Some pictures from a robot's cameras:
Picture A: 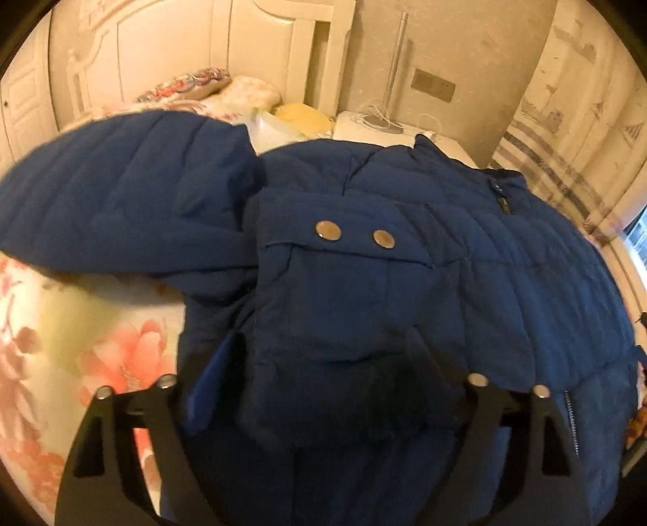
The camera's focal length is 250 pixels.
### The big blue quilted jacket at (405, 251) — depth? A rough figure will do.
That's 6 inches.

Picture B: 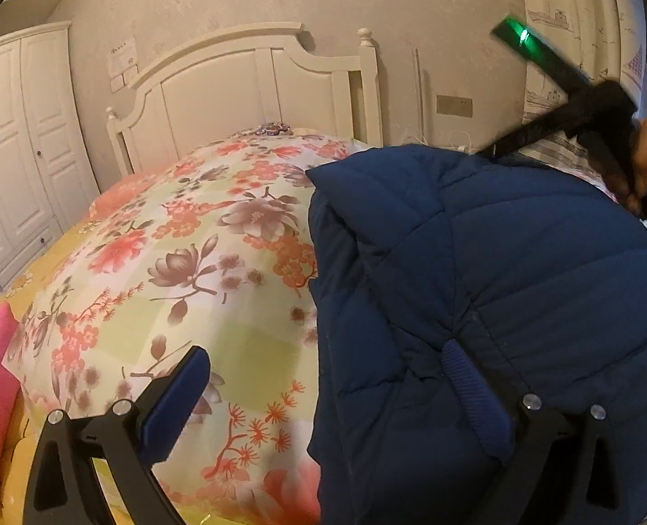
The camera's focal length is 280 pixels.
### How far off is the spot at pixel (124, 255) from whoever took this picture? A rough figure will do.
Close to 9 inches.

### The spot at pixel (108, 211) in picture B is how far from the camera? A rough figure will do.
Approximately 40 inches.

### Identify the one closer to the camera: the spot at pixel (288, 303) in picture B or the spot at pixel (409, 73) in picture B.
The spot at pixel (288, 303) in picture B is nearer.

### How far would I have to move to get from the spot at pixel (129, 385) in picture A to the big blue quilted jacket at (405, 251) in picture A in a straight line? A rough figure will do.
I get 7 inches.

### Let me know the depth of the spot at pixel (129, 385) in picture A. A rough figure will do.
Approximately 4 inches.

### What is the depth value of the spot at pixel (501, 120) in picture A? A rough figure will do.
Close to 30 inches.

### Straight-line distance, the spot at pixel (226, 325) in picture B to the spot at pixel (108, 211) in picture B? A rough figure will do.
Approximately 51 inches.

